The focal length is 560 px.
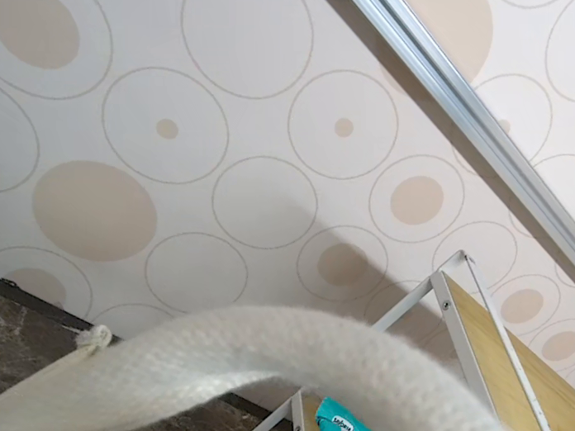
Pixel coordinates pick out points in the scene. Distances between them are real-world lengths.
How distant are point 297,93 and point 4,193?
0.908ft

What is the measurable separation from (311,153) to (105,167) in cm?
18.7

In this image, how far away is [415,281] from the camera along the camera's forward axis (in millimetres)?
650

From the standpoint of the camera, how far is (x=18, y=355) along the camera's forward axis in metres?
0.543

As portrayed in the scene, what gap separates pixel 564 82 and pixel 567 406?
0.291 metres

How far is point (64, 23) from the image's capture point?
0.503 meters

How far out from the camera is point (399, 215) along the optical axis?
0.601 metres

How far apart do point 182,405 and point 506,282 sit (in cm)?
63.1

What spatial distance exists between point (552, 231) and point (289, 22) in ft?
1.078

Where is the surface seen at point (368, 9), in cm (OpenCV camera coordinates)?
(6.7, -14.5, 45.3)

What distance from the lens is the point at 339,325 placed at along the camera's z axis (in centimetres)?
7.9

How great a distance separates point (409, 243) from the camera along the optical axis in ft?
2.039

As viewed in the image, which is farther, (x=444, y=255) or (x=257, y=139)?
(x=444, y=255)

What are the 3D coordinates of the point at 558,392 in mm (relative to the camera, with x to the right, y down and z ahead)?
(255, 155, 469)

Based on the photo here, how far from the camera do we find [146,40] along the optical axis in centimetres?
51.0

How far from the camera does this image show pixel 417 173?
57.5 cm

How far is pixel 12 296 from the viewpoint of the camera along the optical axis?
1.937 ft

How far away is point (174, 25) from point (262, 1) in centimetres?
7.3

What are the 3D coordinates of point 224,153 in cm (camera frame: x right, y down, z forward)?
(-5.2, -5.0, 56.3)
